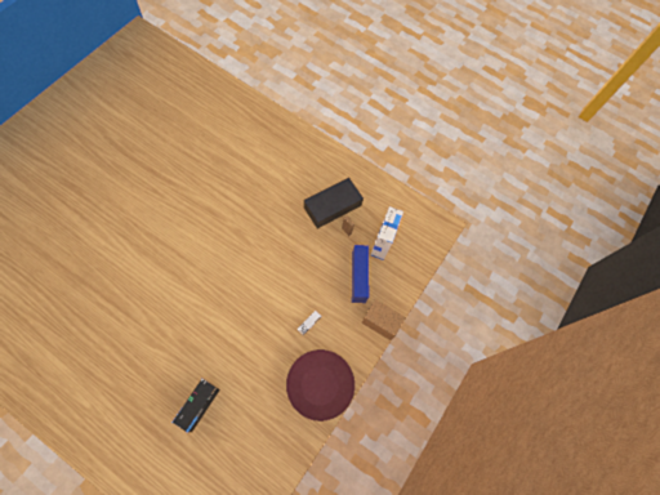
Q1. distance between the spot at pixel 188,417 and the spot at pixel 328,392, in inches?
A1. Roughly 10.1 in

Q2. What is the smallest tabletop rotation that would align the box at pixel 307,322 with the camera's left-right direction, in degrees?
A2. Roughly 46 degrees

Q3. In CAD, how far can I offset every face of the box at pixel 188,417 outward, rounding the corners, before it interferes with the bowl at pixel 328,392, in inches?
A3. Roughly 4.9 in

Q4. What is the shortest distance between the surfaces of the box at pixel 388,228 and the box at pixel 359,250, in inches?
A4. Roughly 0.4 in

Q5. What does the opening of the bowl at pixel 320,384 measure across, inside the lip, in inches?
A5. Roughly 5.0 in

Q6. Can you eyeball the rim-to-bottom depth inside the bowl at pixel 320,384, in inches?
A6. Roughly 1.2 in

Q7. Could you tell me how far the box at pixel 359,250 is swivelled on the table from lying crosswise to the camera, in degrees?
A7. Roughly 89 degrees

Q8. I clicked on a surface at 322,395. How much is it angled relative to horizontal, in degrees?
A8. Roughly 0 degrees

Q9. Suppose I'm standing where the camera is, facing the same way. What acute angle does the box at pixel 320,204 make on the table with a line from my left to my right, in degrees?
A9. Roughly 31 degrees

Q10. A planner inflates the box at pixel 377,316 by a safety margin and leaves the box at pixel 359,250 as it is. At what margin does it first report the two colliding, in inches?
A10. Roughly 0.5 in

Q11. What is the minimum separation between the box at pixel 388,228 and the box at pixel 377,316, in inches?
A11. Roughly 4.1 in

